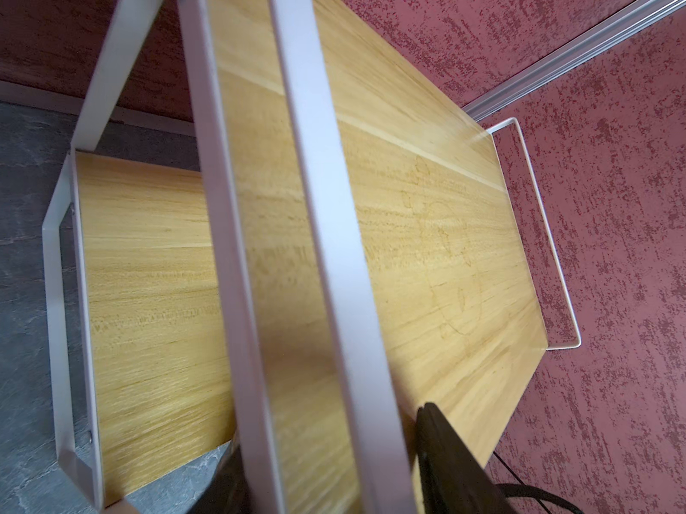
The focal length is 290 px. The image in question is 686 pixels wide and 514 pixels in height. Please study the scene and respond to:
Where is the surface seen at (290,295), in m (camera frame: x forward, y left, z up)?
(0.067, 0.012, -0.008)

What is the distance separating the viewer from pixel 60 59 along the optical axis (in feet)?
0.99

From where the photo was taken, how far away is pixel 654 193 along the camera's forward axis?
18.71 inches

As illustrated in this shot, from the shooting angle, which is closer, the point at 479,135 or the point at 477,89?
the point at 479,135

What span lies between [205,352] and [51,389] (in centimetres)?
17.7

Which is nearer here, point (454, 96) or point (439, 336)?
point (439, 336)

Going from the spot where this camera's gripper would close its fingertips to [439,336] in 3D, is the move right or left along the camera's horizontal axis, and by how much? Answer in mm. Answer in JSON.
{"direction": "right", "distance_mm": 36}

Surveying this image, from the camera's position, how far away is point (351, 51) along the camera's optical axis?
0.12 m

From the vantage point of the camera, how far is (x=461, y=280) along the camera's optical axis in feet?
0.47

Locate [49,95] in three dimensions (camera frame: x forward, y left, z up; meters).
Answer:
(0.326, 0.325, 0.168)

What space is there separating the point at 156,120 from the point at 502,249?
454mm

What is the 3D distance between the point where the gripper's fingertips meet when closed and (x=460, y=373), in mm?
52

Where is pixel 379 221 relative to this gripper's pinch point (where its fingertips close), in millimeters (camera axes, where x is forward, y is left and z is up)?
(7, -11, 62)

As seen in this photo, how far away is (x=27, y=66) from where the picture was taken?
0.30 meters

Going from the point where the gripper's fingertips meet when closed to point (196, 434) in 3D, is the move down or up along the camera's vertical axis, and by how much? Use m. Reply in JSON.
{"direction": "down", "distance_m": 0.063}

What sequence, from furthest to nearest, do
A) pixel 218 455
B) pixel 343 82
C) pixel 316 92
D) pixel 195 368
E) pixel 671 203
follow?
pixel 671 203, pixel 218 455, pixel 195 368, pixel 343 82, pixel 316 92

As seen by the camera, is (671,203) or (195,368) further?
(671,203)

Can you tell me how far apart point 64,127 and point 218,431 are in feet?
1.13

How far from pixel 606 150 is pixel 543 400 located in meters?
0.49

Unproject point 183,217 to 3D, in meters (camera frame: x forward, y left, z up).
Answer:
(0.226, 0.123, 0.028)

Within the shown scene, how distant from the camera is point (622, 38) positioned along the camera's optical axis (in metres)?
0.48

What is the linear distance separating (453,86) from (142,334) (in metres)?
0.60

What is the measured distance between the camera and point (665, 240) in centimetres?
47.2

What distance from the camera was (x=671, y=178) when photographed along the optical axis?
0.46 meters

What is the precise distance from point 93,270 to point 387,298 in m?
0.19

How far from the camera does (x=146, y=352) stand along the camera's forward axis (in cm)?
19.0

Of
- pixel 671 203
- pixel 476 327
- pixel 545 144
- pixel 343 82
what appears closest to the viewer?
pixel 343 82
